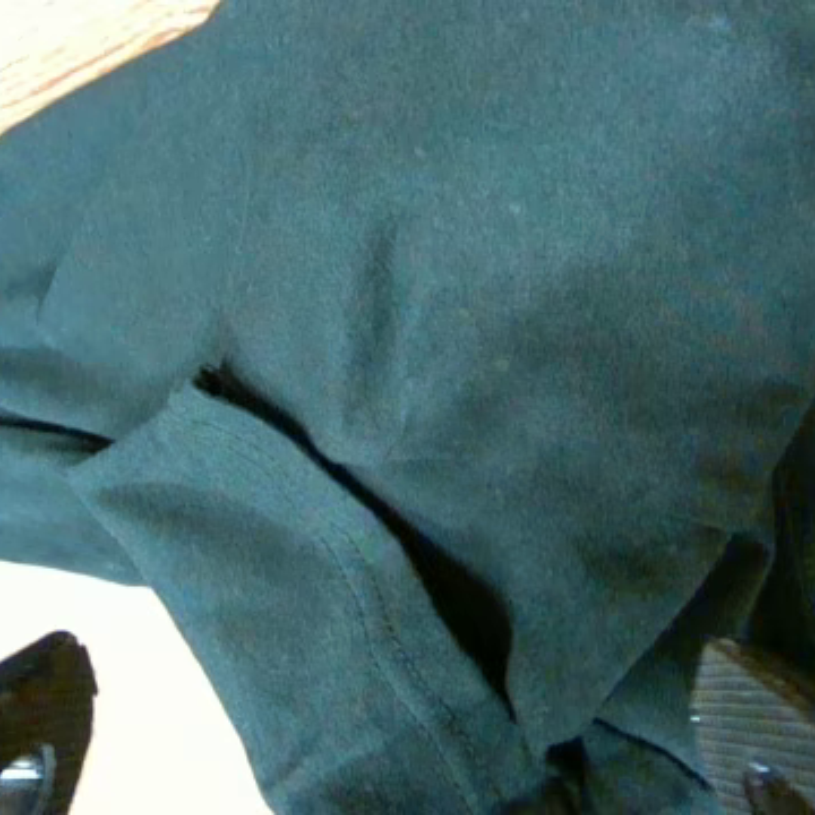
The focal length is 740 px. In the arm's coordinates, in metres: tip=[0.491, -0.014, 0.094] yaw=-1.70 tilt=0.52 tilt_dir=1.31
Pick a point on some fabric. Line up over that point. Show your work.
Fabric: at (358, 342)
Spot straight below the gripper: (558, 475)
Gap right in the picture ≈ -0.050 m
Gap up in the picture ≈ 0.020 m
Picture right, in the arm's axes = (cos(yaw), sin(yaw)) = (cos(-1.70), sin(-1.70)) = (-0.129, -0.992)
Picture up, in the arm's axes = (-sin(yaw), cos(yaw)) = (0.992, -0.129)
Move = gap right · picture right + gap up · picture up = -0.050 · (-0.129, -0.992) + 0.020 · (0.992, -0.129) = (0.026, 0.047) m
Goal = tip + move = (0.491, -0.014) + (0.026, 0.047) = (0.517, 0.033) m
Length of the move = √(0.026² + 0.047²) = 0.054 m
Lined up before moving (within 0.02 m)? 0.054 ≥ 0.02, so no
